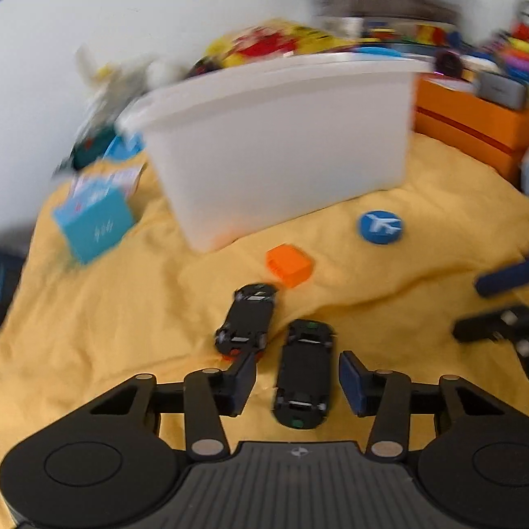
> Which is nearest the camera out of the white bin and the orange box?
The white bin
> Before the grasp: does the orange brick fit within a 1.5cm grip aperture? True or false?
False
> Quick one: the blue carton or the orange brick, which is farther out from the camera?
The blue carton
